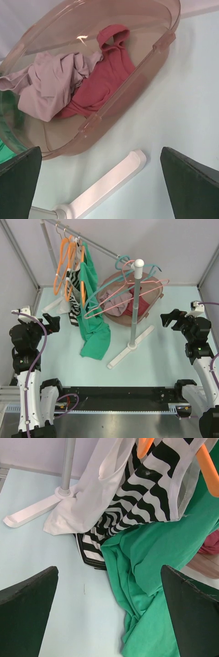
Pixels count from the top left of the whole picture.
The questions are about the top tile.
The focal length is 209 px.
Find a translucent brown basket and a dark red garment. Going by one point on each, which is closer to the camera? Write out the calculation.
Translucent brown basket: pixel (89, 125), depth ≈ 30.8 cm
Dark red garment: pixel (105, 72), depth ≈ 45.9 cm
Depths: 30.8 < 45.9
Answer: translucent brown basket
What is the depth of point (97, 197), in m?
0.356
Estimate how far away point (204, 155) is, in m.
0.335
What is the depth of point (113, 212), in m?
0.351
